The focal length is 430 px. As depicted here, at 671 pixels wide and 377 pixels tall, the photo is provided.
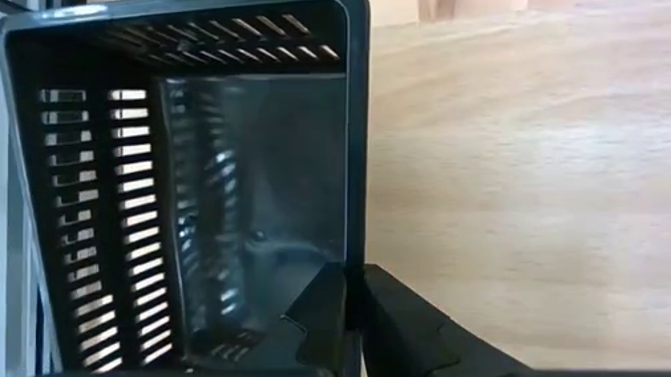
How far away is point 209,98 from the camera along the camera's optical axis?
0.163 metres

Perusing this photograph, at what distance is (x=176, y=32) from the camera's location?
12.0 centimetres

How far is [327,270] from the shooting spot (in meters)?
0.100

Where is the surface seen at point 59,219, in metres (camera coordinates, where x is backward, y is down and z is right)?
(-0.138, 0.010, -0.093)

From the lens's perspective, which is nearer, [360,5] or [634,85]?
[360,5]

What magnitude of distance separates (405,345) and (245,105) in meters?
0.117

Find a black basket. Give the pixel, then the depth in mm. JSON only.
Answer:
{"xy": [190, 163], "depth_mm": 169}

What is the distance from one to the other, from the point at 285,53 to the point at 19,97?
0.082 metres

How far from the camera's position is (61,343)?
137 millimetres

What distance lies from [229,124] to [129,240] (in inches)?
2.33

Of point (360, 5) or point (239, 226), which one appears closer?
point (360, 5)

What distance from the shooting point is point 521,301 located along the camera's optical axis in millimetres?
176

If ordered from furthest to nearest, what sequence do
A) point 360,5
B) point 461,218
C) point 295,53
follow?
point 461,218
point 295,53
point 360,5

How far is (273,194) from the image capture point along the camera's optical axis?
16.1cm

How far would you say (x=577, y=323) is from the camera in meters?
0.171

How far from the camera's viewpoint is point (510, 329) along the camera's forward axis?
0.584 feet

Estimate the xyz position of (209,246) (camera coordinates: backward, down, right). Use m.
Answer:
(-0.172, 0.024, -0.051)

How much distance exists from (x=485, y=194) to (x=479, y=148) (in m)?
0.019
